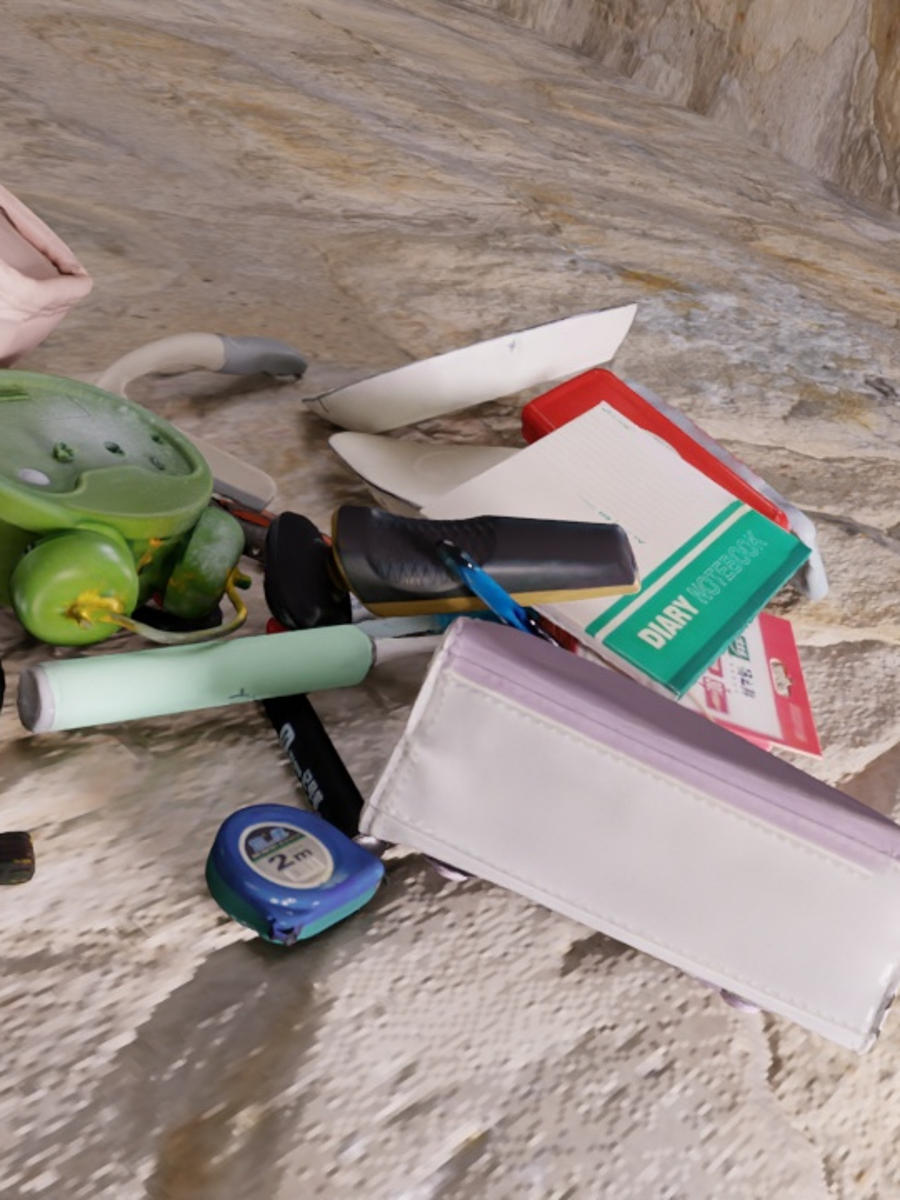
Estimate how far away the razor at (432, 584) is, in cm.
67.8
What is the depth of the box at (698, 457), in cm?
98.1
